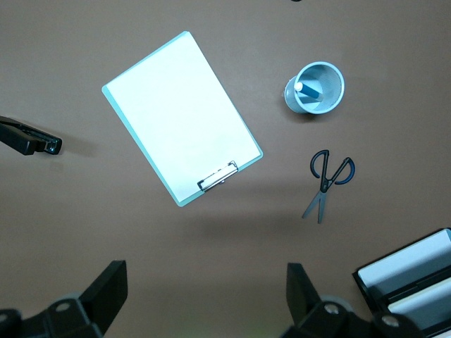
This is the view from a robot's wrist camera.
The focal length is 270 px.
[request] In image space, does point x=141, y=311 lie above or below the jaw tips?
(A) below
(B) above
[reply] (A)
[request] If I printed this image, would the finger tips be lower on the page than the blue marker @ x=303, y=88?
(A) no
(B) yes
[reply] (B)
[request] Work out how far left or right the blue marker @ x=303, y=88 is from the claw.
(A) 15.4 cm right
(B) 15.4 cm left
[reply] (A)
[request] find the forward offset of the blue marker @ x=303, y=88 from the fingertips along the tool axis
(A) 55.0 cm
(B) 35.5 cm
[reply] (B)
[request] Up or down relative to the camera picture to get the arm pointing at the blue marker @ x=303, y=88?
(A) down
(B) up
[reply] (B)
